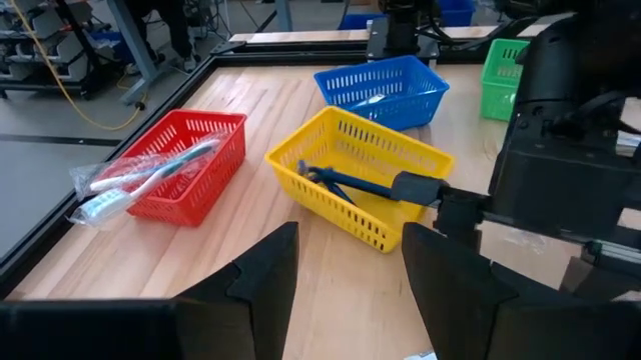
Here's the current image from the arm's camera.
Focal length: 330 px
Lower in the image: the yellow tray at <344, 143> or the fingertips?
The fingertips.
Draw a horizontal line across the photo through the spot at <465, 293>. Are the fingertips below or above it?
Above.
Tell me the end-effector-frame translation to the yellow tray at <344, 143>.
14mm to the right, 32mm down and 282mm forward.
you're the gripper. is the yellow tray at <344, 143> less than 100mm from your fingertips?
No.
